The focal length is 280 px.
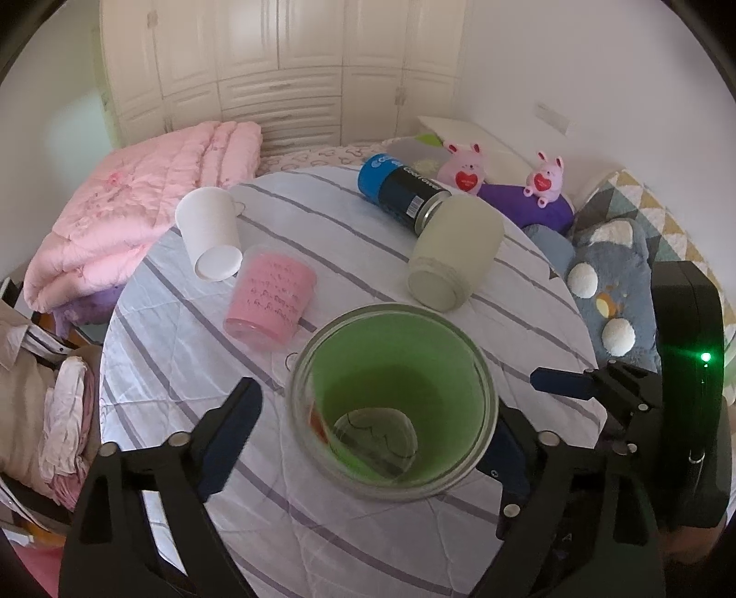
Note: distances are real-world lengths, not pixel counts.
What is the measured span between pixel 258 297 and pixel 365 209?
20.6 cm

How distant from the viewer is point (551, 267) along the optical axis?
0.31 meters

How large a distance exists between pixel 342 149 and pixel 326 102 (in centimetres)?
50.0

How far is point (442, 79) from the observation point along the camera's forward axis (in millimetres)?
1445

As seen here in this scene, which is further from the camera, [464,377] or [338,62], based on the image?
[338,62]

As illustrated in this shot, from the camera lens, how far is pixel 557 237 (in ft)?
2.08

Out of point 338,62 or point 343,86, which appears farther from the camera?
point 343,86

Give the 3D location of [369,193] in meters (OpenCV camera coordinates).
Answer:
(0.009, -0.134, 0.332)

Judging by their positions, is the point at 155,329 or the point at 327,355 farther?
the point at 155,329

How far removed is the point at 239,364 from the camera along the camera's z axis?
21.5cm

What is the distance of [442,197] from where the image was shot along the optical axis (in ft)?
0.91

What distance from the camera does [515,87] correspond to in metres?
0.99

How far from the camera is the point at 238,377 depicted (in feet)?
0.68

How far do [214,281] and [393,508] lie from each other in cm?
26.1

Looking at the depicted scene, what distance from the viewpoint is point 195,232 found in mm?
235

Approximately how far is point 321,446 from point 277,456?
0.429 ft

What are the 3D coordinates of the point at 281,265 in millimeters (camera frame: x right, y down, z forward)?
(-62, -29, 212)

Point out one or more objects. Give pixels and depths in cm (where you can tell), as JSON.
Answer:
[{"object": "white paper cup", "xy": [209, 239], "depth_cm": 23.1}, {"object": "blue-capped bottle", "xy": [400, 191], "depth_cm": 29.5}, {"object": "pink cup", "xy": [271, 299], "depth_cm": 19.8}, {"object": "frosted jar", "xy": [453, 255], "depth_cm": 22.4}, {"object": "striped tablecloth", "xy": [349, 543], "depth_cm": 13.8}, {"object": "green-lined cup", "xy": [393, 400]}]
